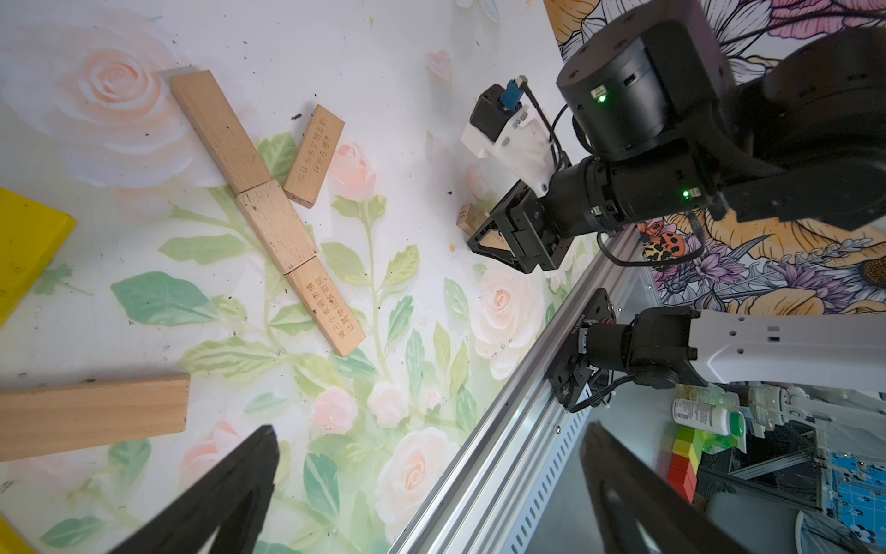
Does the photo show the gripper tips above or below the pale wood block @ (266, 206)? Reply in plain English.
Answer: The gripper tips appear below the pale wood block @ (266, 206) in the photo.
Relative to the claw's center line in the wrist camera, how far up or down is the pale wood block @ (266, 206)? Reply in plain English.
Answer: Looking through the wrist camera, the vertical separation between the gripper's forward line and the pale wood block @ (266, 206) is 0.025 m up.
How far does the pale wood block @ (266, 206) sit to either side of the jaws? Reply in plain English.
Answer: Measured sideways from the fingers, the position of the pale wood block @ (266, 206) is 0.119 m left.
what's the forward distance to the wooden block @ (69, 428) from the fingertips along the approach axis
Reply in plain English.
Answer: Projected onto the approach axis, the distance from the fingertips to the wooden block @ (69, 428) comes to 0.045 m.
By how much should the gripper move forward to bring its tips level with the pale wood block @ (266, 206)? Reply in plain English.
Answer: Counting only the direction the gripper points, the pale wood block @ (266, 206) is ahead of the jaw tips by 0.154 m.
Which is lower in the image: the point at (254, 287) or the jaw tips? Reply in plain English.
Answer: The jaw tips are lower in the image.
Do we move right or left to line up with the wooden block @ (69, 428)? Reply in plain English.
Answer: The wooden block @ (69, 428) is positioned to the gripper's left.
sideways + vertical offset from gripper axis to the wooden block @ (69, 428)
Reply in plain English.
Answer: The alignment correction needed for the wooden block @ (69, 428) in gripper coordinates is 0.186 m left and 0.052 m down.
